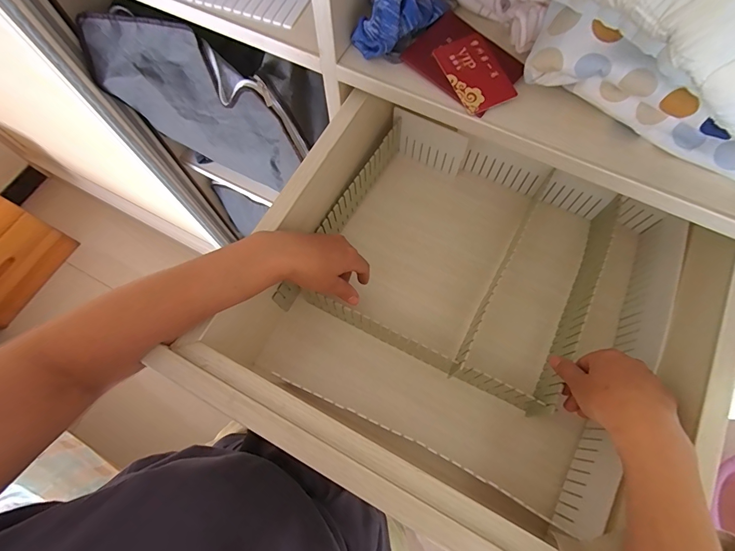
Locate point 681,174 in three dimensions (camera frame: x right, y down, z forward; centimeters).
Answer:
(28.8, -9.3, 34.1)

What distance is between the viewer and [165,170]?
0.818 m

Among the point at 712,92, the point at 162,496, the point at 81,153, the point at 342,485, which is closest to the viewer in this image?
the point at 712,92

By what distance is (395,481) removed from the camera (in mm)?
296

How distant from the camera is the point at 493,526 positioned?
0.924ft

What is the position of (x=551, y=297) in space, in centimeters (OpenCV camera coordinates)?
(25.4, 3.0, 51.3)

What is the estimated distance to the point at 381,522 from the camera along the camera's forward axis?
420 mm

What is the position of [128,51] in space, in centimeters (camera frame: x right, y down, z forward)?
(-39.1, -36.6, 60.7)

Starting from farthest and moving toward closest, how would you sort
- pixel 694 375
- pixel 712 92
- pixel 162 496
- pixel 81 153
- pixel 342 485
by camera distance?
1. pixel 81 153
2. pixel 694 375
3. pixel 342 485
4. pixel 162 496
5. pixel 712 92

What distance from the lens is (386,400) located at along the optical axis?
0.547m

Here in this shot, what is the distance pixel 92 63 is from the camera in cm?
60.4

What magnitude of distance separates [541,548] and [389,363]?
303 millimetres

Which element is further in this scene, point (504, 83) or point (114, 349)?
point (504, 83)

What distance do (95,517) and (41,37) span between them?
62.1 centimetres

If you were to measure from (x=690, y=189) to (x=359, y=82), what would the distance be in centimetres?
33.1

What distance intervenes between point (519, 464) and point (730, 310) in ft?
0.925

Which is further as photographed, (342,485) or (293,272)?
(293,272)

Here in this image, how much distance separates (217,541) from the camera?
244mm

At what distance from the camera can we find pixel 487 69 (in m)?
0.376

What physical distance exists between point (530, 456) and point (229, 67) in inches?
27.37

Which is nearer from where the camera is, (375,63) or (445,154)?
(375,63)

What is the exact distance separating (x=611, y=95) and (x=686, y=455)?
0.293m

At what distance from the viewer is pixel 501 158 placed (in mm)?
530
